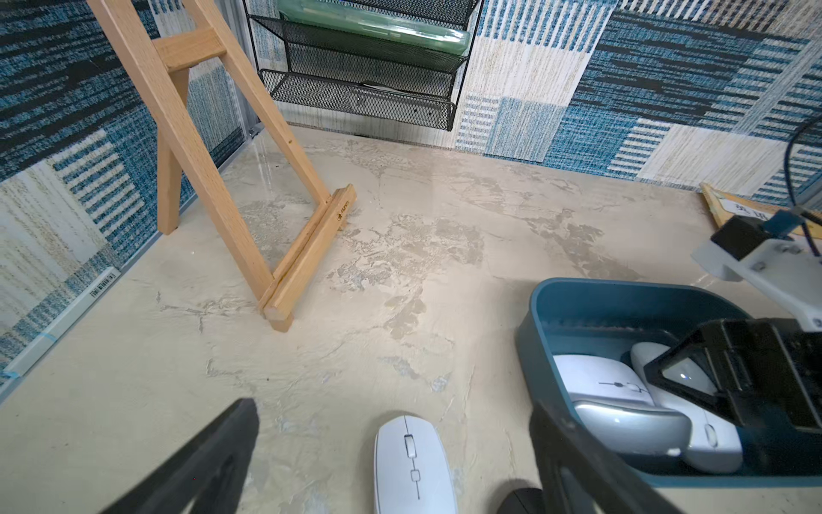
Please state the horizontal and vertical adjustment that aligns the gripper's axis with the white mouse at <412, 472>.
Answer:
right by 1.0 centimeters and down by 13.6 centimeters
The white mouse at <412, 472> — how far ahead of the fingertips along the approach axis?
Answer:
~5.3 centimeters
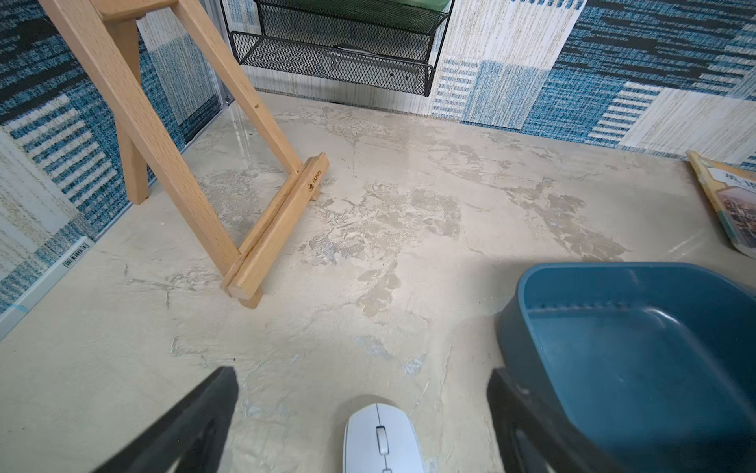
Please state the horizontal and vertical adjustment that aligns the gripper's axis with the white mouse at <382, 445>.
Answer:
right by 1.1 centimeters and down by 11.9 centimeters
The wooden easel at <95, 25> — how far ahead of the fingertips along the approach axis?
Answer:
~12.5 centimeters
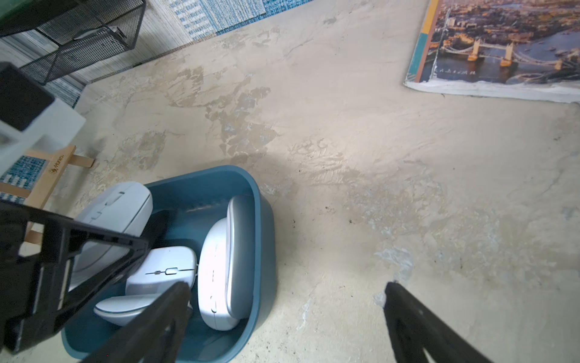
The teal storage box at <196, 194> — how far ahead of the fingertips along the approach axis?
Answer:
~17.0 centimeters
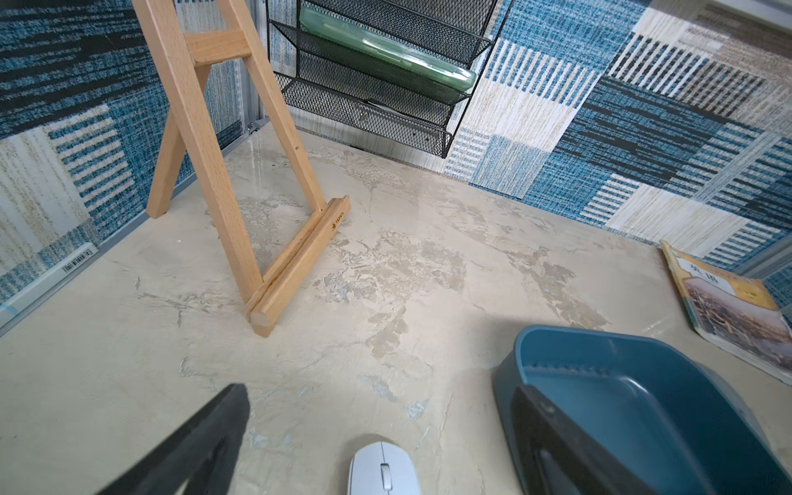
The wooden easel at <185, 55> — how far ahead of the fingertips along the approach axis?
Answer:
~15.5 centimeters
